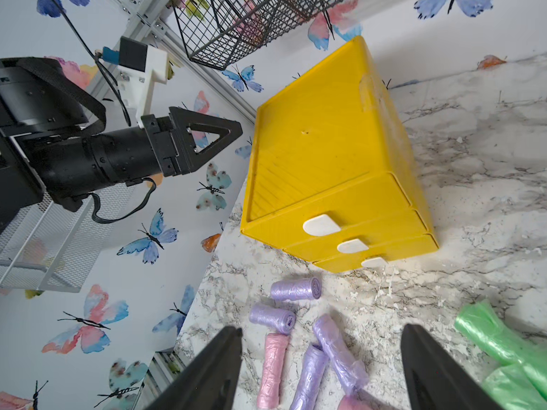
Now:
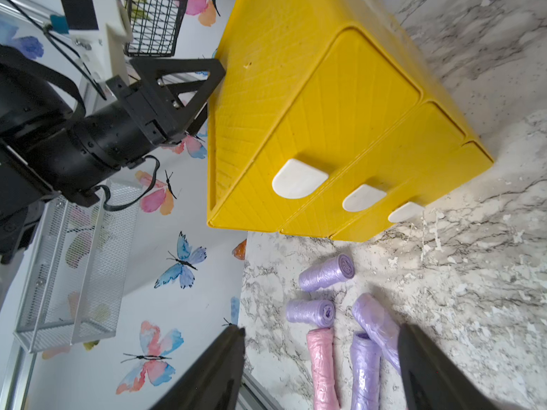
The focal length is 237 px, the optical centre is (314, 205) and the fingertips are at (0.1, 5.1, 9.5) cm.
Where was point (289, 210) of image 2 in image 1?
[299, 239]
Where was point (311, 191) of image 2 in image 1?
[325, 234]
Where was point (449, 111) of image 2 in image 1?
[422, 215]
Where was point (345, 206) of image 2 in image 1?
[339, 247]
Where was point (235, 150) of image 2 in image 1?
[280, 187]
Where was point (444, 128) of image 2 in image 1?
[416, 223]
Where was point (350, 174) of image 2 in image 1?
[351, 230]
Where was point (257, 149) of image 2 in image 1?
[305, 201]
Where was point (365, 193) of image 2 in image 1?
[355, 244]
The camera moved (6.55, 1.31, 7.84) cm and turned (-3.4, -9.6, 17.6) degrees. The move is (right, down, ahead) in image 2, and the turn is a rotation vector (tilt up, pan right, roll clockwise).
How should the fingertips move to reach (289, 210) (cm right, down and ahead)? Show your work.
In image 1: (299, 239)
Lens distortion: small
With the camera's turn undone = (299, 239) rotated by (3.4, 9.6, -17.6) degrees = (347, 222)
Shift in x = 347 - 289 = 58 px
Pixels from centre = 347 - 314 = 33 px
Depth = (focal length * move right - pixels from centre * move ahead) / shift = (237 * 6.55 - 33 * 7.84) / 58 = (1552.35 - 258.72) / 58 = 1293.63 / 58 = 22.3 cm
Right of the camera = (x - centre x) * depth / focal length = (289 - 314) * 22.3 / 237 = -2.4 cm
Down from the camera = (y - centre y) * depth / focal length = (210 - 205) * 22.3 / 237 = 0.5 cm
Offset = (right, down, depth) - fingertips = (-2.4, 0.5, 22.3) - (0.1, 5.1, 9.5) = (-2.5, -4.6, 12.8) cm
Would the fingertips close on that exact spot? no
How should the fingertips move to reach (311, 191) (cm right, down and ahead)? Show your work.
In image 1: (325, 234)
Lens distortion: small
With the camera's turn undone = (325, 234) rotated by (3.4, 9.6, -17.6) degrees = (371, 210)
Shift in x = 371 - 311 = 60 px
Pixels from centre = 371 - 314 = 57 px
Depth = (focal length * move right - pixels from centre * move ahead) / shift = (237 * 6.55 - 57 * 7.84) / 60 = (1552.35 - 446.88) / 60 = 1105.47 / 60 = 18.4 cm
Right of the camera = (x - centre x) * depth / focal length = (311 - 314) * 18.4 / 237 = -0.2 cm
Down from the camera = (y - centre y) * depth / focal length = (191 - 205) * 18.4 / 237 = -1.1 cm
Offset = (right, down, depth) - fingertips = (-0.2, -1.1, 18.4) - (0.1, 5.1, 9.5) = (-0.3, -6.2, 8.9) cm
Would the fingertips close on that exact spot? no
